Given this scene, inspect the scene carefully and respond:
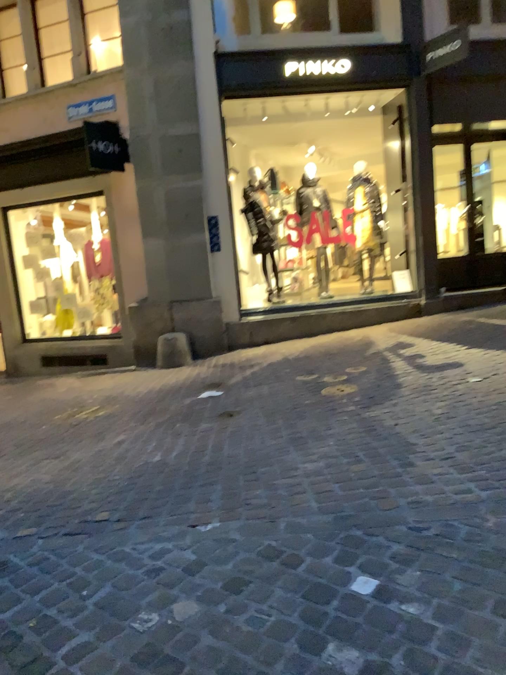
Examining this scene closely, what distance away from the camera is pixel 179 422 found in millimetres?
4297

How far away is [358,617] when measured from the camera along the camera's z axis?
1722mm

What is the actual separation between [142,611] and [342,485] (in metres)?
1.11

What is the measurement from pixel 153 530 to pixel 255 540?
49 centimetres

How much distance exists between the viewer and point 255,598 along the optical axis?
6.15ft

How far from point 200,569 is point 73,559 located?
22.3 inches

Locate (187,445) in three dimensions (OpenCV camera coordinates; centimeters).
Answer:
(-42, 75, 364)

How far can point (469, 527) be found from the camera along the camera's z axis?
2.11 meters

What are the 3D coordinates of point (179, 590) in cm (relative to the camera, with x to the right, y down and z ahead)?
(-26, 92, 198)

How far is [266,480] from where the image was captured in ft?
9.32

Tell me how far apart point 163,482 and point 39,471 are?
3.17ft

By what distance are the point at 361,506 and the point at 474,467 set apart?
2.11 ft

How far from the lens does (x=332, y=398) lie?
427 cm

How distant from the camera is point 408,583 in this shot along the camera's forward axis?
1.84 metres

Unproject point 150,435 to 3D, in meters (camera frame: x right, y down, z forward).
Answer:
(-0.73, 0.75, 4.02)

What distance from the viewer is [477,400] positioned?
11.9 feet

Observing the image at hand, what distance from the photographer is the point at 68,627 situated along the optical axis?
1870 millimetres
